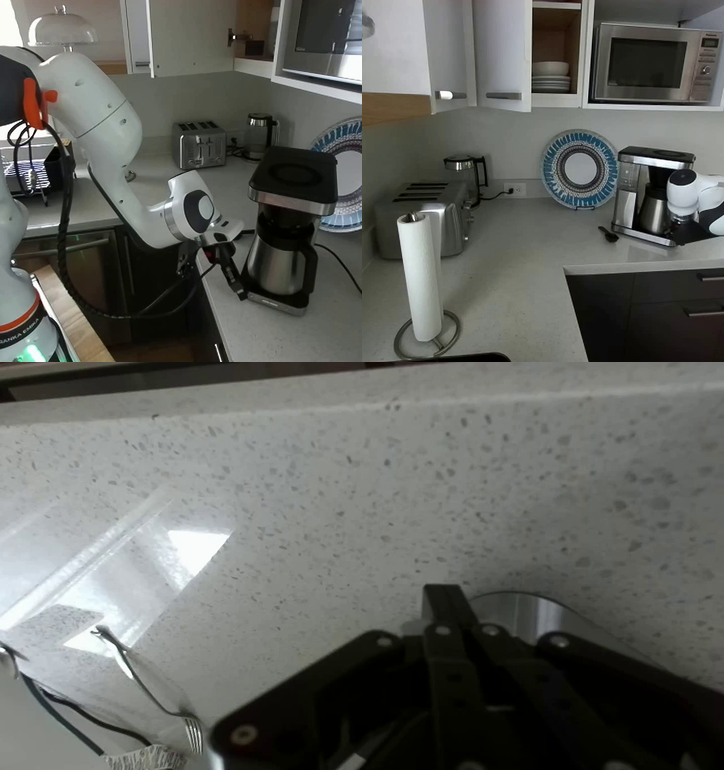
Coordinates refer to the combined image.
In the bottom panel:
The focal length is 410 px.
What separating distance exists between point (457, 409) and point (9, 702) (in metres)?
0.86

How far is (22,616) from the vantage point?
0.46 m

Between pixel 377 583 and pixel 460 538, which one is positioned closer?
pixel 460 538

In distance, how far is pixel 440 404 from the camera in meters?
0.14

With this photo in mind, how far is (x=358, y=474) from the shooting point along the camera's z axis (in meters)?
0.17

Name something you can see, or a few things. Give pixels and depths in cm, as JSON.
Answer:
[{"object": "coffee maker", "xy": [536, 616], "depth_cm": 17.4}, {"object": "fork", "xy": [146, 686], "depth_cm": 48.1}]

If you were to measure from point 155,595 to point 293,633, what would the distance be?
11.7cm

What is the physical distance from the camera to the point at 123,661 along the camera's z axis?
427 millimetres

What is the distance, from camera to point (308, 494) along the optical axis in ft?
0.62

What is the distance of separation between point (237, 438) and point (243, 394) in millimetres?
24

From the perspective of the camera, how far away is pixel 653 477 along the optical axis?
0.13m

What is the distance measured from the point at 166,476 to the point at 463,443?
15.4 centimetres

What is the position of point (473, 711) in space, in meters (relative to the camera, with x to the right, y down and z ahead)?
(0.022, 0.030, 0.085)

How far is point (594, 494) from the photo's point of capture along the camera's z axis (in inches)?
5.68

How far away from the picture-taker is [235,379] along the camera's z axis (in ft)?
0.83

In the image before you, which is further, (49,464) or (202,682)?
(202,682)

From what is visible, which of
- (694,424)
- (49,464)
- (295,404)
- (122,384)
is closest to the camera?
(694,424)

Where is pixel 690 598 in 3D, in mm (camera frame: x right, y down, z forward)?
(125, 12, 160)
